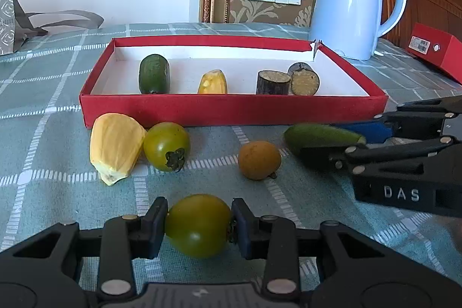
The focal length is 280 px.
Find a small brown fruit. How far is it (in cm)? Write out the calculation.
Position in the image: (260, 158)
Edges: (238, 160), (281, 160)
Size in the image = 281 - 238 = 43 px
Real size: about 3.1 cm
Depth = focal length * real size / size in the image = 280 * 3.1 / 43 = 20.2 cm
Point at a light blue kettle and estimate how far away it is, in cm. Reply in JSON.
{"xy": [346, 18], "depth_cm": 47.8}
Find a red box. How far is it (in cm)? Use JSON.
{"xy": [182, 109], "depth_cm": 23.7}
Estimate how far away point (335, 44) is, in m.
0.51
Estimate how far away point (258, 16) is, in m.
0.74
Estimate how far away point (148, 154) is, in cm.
19.1
